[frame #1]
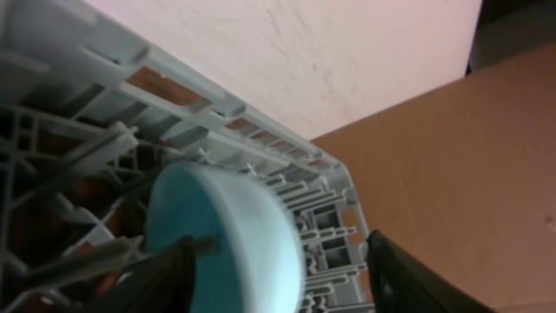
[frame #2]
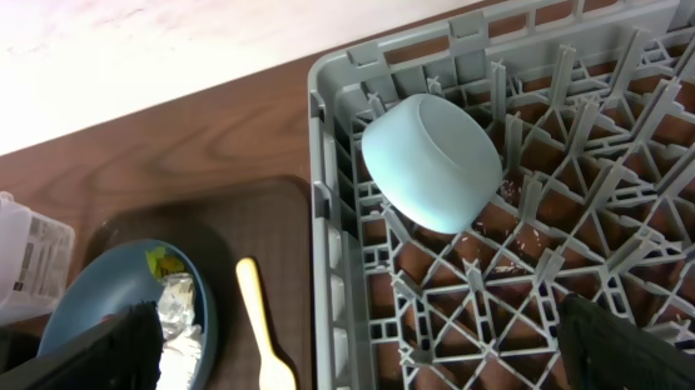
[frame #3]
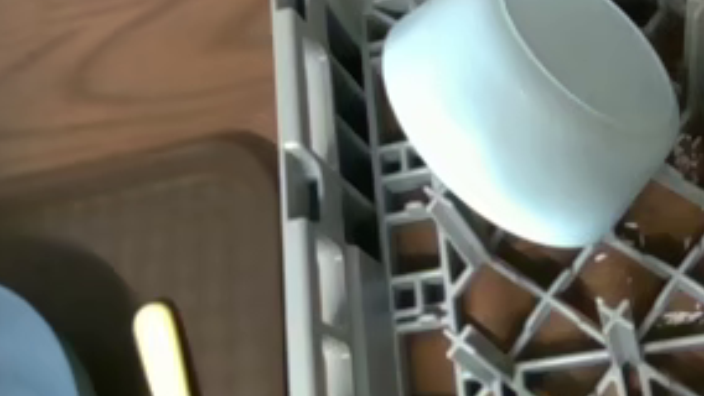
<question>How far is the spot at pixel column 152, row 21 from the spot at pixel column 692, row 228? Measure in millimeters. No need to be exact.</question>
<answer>336 millimeters.</answer>
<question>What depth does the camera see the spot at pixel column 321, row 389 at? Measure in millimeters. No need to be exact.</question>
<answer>284 millimeters.</answer>
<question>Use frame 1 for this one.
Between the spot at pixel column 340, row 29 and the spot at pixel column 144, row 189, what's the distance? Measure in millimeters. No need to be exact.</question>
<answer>302 millimeters.</answer>
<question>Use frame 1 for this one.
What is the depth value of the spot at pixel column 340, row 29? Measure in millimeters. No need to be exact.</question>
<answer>362 millimeters.</answer>
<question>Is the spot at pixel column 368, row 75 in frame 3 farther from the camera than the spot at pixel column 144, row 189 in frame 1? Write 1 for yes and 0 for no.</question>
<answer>1</answer>
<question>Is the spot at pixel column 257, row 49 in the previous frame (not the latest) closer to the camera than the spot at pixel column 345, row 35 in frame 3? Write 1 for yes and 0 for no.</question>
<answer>0</answer>
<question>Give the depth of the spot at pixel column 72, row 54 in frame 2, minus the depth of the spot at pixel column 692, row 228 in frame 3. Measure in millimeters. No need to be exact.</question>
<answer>154 millimeters.</answer>
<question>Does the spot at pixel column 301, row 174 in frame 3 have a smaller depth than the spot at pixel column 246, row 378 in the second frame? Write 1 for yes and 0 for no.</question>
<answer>1</answer>
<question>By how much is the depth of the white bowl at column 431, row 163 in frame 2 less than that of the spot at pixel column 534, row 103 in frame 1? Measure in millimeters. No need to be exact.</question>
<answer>190 millimeters.</answer>
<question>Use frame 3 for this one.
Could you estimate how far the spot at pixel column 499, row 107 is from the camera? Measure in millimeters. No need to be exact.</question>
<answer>286 millimeters.</answer>
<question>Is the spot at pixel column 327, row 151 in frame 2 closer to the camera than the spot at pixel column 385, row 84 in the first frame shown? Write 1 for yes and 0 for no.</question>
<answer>1</answer>
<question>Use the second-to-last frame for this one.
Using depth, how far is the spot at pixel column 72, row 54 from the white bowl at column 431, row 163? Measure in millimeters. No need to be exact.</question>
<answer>467 millimeters.</answer>
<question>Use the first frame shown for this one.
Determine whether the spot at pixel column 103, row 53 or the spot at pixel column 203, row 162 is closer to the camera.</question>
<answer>The spot at pixel column 103, row 53.</answer>
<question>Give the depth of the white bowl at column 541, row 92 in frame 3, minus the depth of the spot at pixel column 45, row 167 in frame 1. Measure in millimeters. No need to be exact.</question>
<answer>113 millimeters.</answer>
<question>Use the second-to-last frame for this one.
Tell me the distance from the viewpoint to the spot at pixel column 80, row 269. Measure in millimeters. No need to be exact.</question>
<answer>504 millimeters.</answer>
